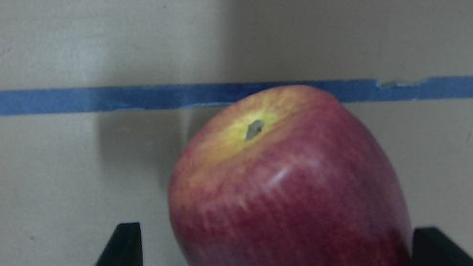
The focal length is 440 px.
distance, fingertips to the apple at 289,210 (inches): 1.5
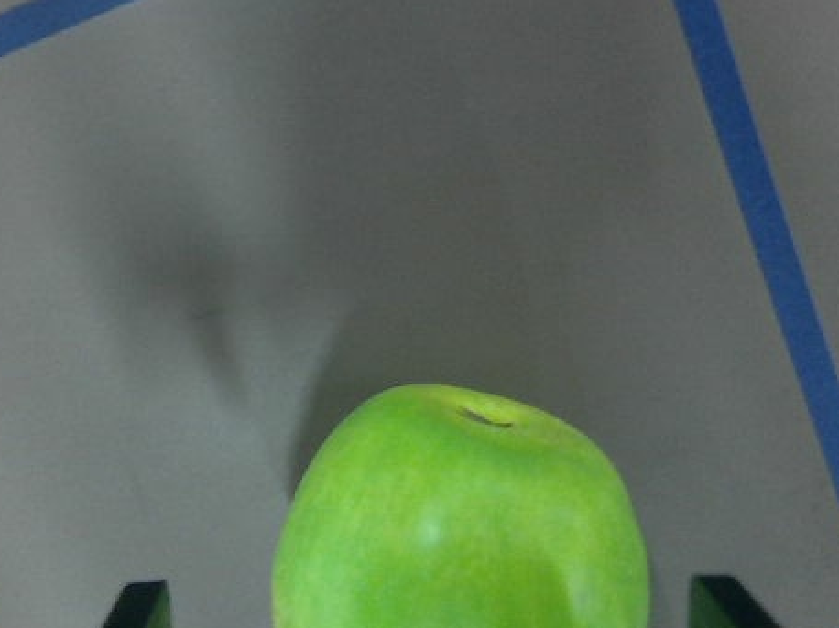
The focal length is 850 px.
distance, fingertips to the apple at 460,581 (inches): 0.4
